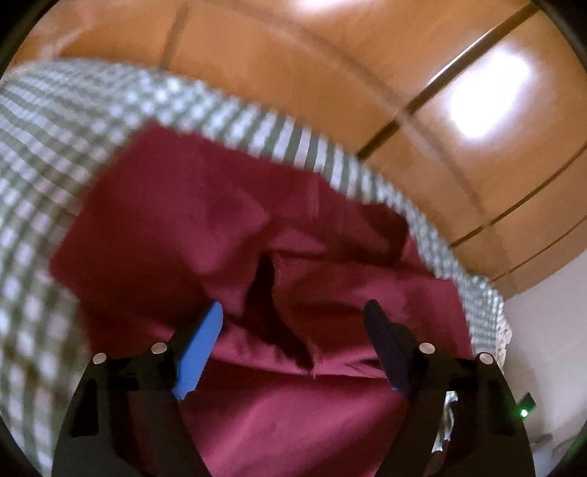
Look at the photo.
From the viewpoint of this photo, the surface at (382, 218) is 10.2 in away.
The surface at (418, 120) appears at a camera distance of 11.2 in.
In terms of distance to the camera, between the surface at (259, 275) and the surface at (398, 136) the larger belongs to the surface at (398, 136).
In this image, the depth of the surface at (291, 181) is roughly 8.8 in.
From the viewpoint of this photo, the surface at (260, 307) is 5.5 in away.
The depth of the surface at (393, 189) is 15.7 in.
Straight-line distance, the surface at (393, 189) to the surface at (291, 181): 10.4 in.
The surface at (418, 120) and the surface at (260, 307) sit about 13.9 in from each other.
